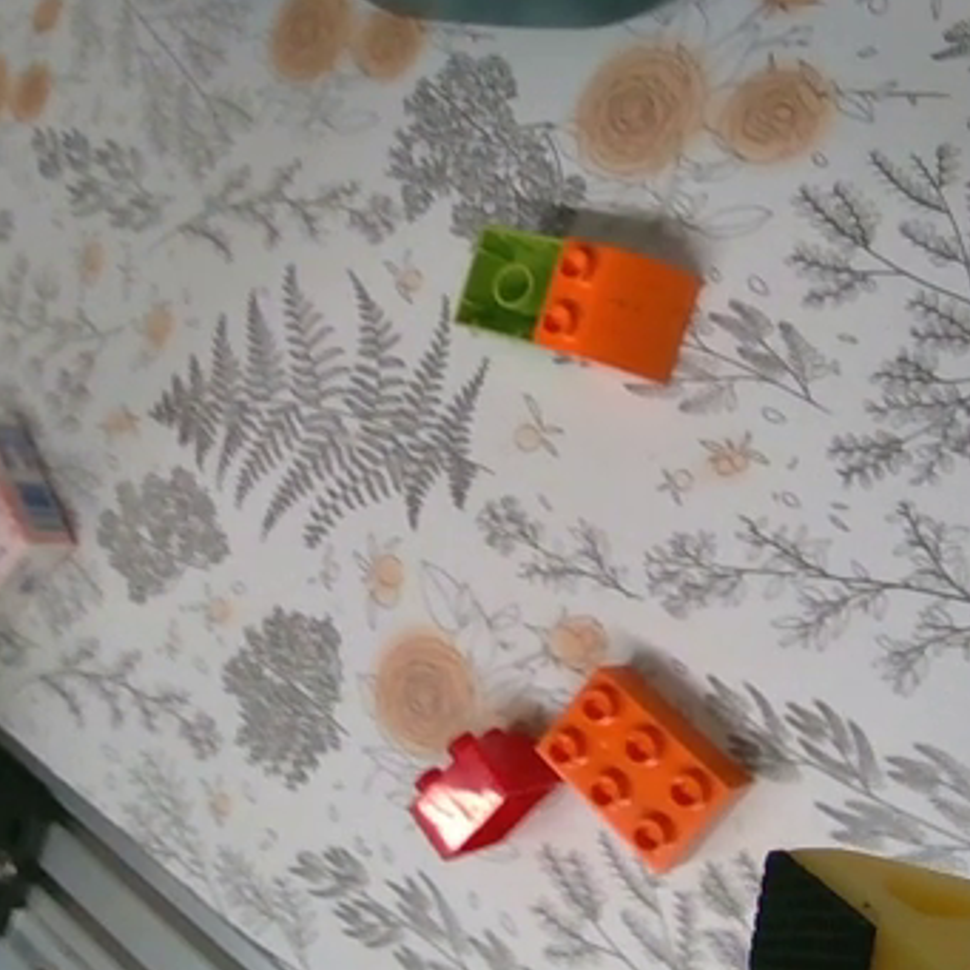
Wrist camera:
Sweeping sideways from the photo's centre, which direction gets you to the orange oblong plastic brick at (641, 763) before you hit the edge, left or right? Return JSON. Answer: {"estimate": "right"}
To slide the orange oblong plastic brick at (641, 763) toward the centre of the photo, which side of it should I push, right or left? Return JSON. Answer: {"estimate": "right"}
